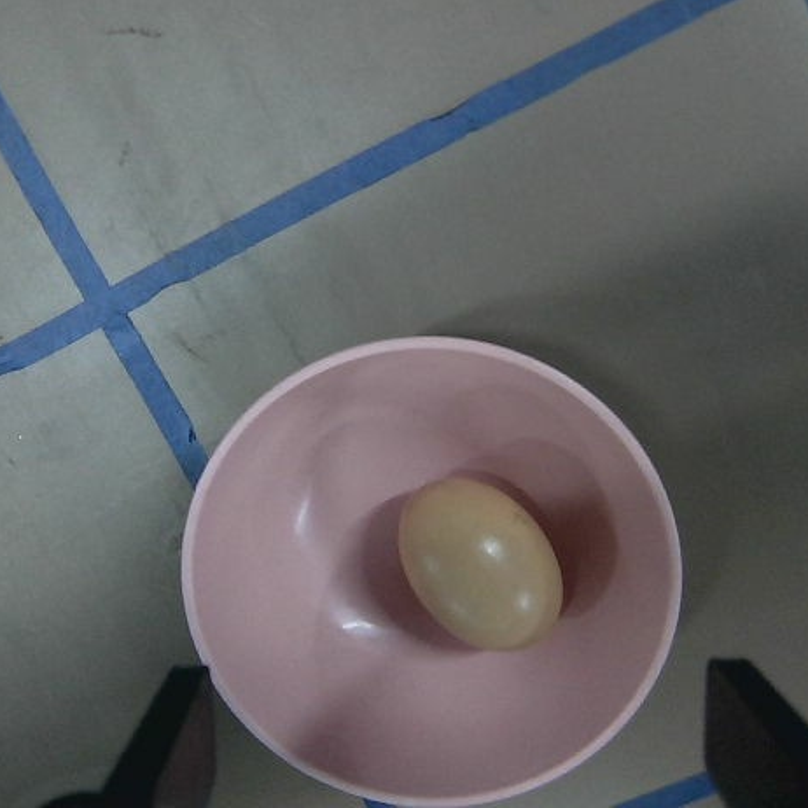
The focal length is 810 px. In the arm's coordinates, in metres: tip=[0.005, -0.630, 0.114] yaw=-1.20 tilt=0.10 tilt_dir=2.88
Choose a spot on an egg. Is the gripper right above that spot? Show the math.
Egg: pixel (480, 564)
Where the gripper would land: (446, 534)
Error right in the image ≈ 0.010 m
Error up in the image ≈ -0.008 m
Image right, in the arm's axes = (cos(yaw), sin(yaw)) = (cos(-1.20), sin(-1.20)) = (0.362, -0.932)
Image up, in the arm's axes = (-sin(yaw), cos(yaw)) = (0.932, 0.362)
Move = error right · image right + error up · image up = 0.010 · (0.362, -0.932) + (-0.008) · (0.932, 0.362) = (-0.004, -0.012) m
Target = tip + move = (0.005, -0.630) + (-0.004, -0.012) = (0.001, -0.642) m
Length of the move = √((-0.004)² + (-0.012)²) = 0.013 m
Lined up (within 0.02 m)? 0.013 < 0.02, so yes
